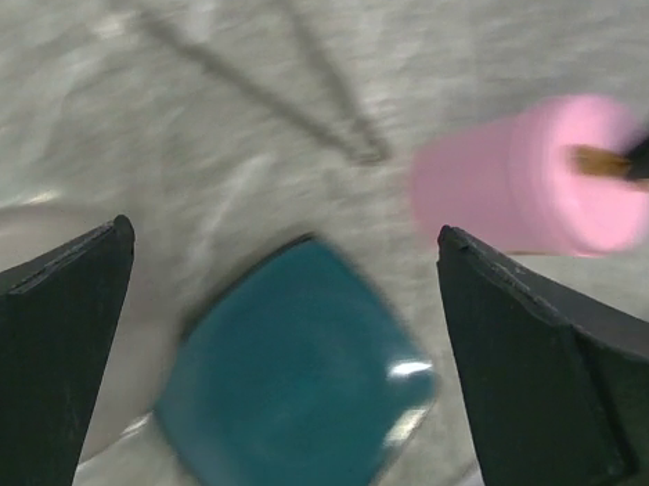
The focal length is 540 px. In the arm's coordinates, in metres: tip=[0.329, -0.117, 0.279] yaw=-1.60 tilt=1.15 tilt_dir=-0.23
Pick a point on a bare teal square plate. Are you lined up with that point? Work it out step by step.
Bare teal square plate: at (299, 388)
Spot straight below the gripper: (144, 270)
Offset right in the image ≈ 0.117 m
Offset up in the image ≈ -0.084 m
Image right, in the arm's axes = (cos(yaw), sin(yaw)) = (cos(-1.60), sin(-1.60)) = (-0.029, -1.000)
Image up, in the arm's axes = (-sin(yaw), cos(yaw)) = (1.000, -0.029)
Move = offset right × image right + offset up × image up = 0.117 × (-0.029, -1.000) + (-0.084) × (1.000, -0.029) = (-0.087, -0.115) m
Goal = tip + move = (0.329, -0.117) + (-0.087, -0.115) = (0.242, -0.232) m
Length of the move = √((-0.087)² + (-0.115)²) = 0.144 m
Lined up (within 0.02 m)? 0.144 ≥ 0.02, so no
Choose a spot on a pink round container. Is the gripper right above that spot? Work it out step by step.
Pink round container: at (498, 180)
Spot straight below the gripper: (144, 270)
Offset right in the image ≈ 0.211 m
Offset up in the image ≈ 0.062 m
Image right, in the arm's axes = (cos(yaw), sin(yaw)) = (cos(-1.60), sin(-1.60)) = (-0.029, -1.000)
Image up, in the arm's axes = (-sin(yaw), cos(yaw)) = (1.000, -0.029)
Move = offset right × image right + offset up × image up = 0.211 × (-0.029, -1.000) + 0.062 × (1.000, -0.029) = (0.056, -0.213) m
Goal = tip + move = (0.329, -0.117) + (0.056, -0.213) = (0.385, -0.330) m
Length of the move = √(0.056² + (-0.213)²) = 0.220 m
Lined up (within 0.02 m)? 0.220 ≥ 0.02, so no
